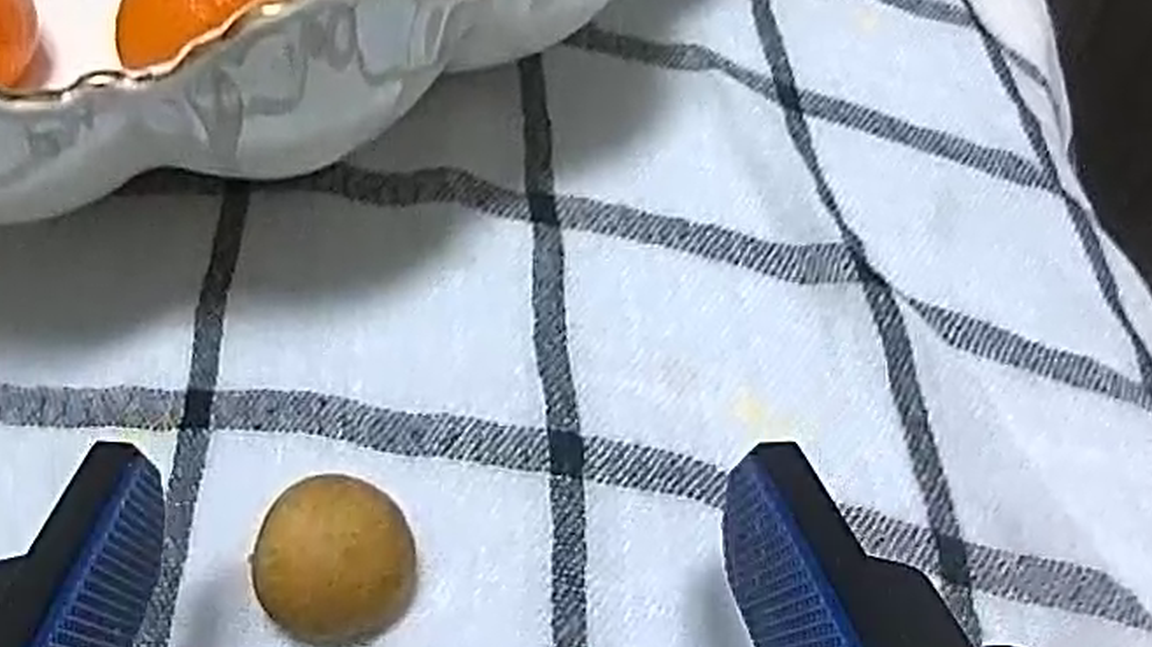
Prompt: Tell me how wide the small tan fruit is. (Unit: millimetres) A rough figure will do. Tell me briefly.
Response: Probably around 23 mm.

